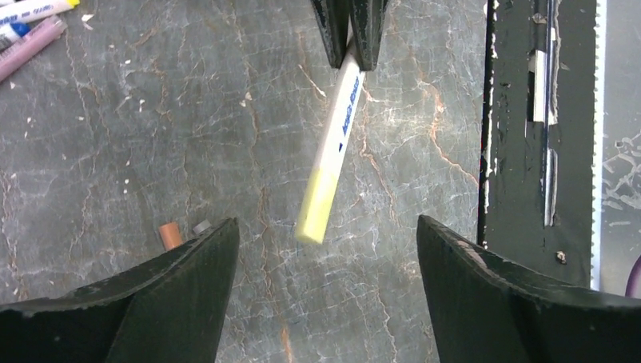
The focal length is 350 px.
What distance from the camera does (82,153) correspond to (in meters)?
0.254

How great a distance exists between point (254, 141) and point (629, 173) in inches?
14.38

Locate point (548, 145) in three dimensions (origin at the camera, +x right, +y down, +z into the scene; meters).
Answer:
(0.216, -0.034, 0.317)

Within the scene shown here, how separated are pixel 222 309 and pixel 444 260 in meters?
0.081

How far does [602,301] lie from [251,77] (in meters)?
0.262

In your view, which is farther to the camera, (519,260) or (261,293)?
(519,260)

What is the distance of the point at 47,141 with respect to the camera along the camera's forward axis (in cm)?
25.0

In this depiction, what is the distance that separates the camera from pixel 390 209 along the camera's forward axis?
0.291 metres

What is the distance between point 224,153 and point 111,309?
21.4 centimetres

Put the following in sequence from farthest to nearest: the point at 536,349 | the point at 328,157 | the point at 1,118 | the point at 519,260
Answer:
the point at 519,260 → the point at 1,118 → the point at 328,157 → the point at 536,349

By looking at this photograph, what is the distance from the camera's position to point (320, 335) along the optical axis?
0.906 ft

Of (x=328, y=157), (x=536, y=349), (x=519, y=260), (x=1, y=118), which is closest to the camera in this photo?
(x=536, y=349)

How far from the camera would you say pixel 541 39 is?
32.4cm

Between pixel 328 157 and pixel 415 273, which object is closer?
pixel 328 157

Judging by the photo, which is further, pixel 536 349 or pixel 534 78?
pixel 534 78

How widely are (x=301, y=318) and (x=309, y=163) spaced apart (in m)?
0.124

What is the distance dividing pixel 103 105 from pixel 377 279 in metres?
0.251

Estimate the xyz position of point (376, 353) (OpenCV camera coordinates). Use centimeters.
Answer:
(4.7, 14.2, 28.3)

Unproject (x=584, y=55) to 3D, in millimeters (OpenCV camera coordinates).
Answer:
(261, -124, 329)

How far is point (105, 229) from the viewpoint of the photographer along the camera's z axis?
0.254 metres

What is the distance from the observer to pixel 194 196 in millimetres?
265

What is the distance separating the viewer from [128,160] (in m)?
0.259

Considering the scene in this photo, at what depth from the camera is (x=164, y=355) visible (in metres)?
0.084
